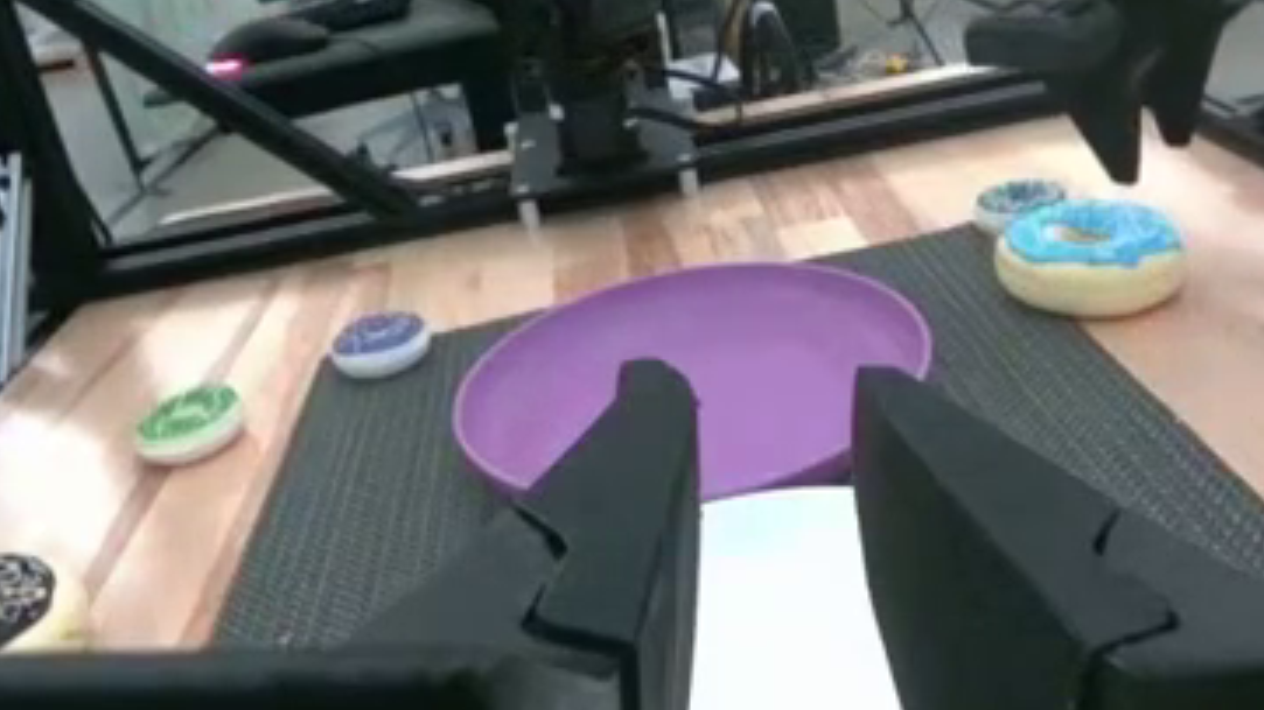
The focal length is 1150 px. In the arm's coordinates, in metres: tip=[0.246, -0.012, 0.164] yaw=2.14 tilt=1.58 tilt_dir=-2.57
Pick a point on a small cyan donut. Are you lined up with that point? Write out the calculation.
Small cyan donut: at (1087, 253)
Spot straight below the gripper: below the image
Gap right in the image: about 0.157 m
Gap up in the image: about 0.377 m
Image right, in the arm's axes = (cos(yaw), sin(yaw)) = (cos(2.14), sin(2.14)) = (-0.539, 0.842)
Image up, in the arm's axes = (-sin(yaw), cos(yaw)) = (-0.842, -0.539)
Move = gap right * image right + gap up * image up = 0.157 * (-0.539, 0.842) + 0.377 * (-0.842, -0.539) = (-0.402, -0.071) m
Target = tip + move = (0.246, -0.012) + (-0.402, -0.071) = (-0.156, -0.083) m
Length of the move = sqrt((-0.402)^2 + (-0.071)^2) = 0.408 m
Lined up (within 0.02 m)? 0.408 >= 0.02, so no
